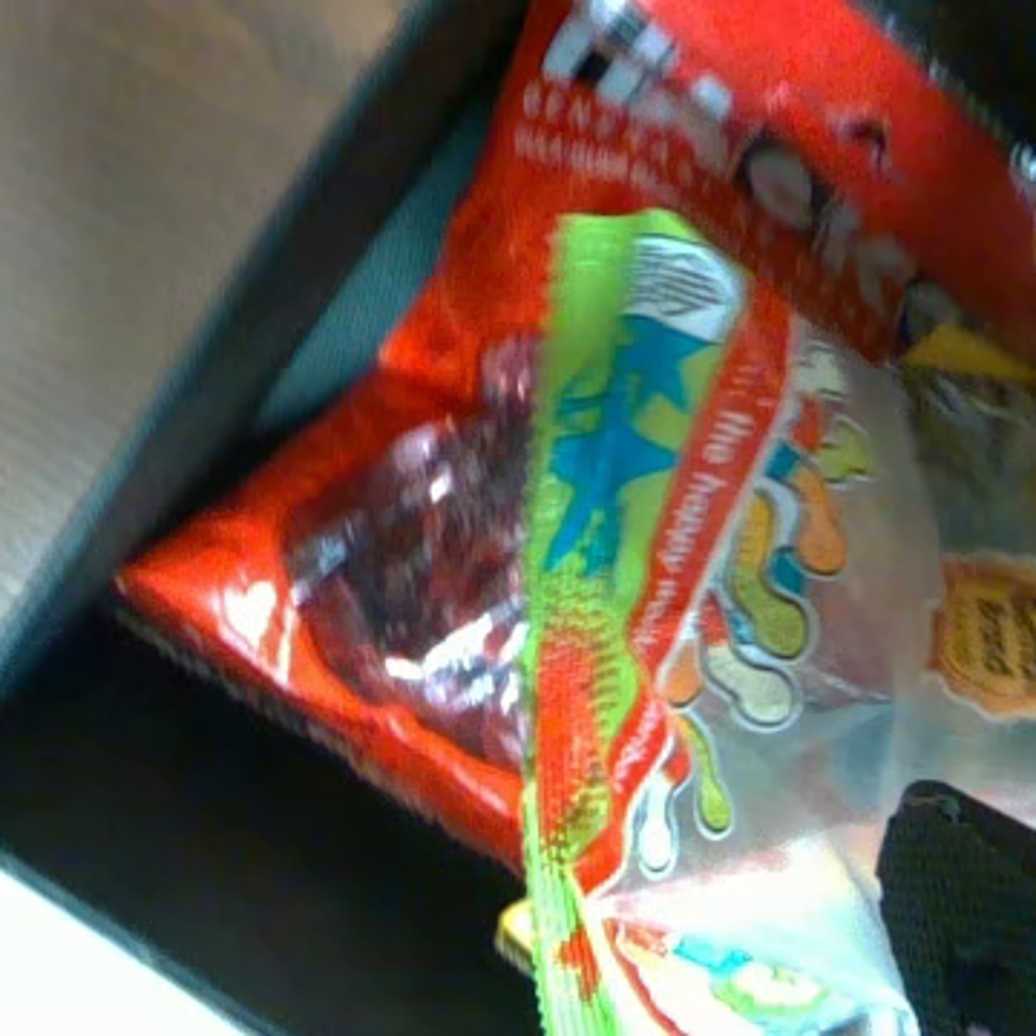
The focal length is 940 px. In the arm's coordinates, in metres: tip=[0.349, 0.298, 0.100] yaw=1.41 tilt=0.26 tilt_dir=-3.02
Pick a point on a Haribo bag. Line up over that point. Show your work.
Haribo bag: at (332, 588)
Where the gripper would land: (453, 655)
Offset right in the image ≈ -0.021 m
Offset up in the image ≈ 0.011 m
Image right, in the arm's axes = (cos(yaw), sin(yaw)) = (cos(1.41), sin(1.41)) = (0.160, 0.987)
Image up, in the arm's axes = (-sin(yaw), cos(yaw)) = (-0.987, 0.160)
Move = offset right × image right + offset up × image up = -0.021 × (0.160, 0.987) + 0.011 × (-0.987, 0.160) = (-0.014, -0.019) m
New position = tip + move = (0.349, 0.298) + (-0.014, -0.019) = (0.335, 0.279) m
Length of the move = √((-0.014)² + (-0.019)²) = 0.024 m
Lined up before the move (within 0.02 m)? 0.024 ≥ 0.02, so no
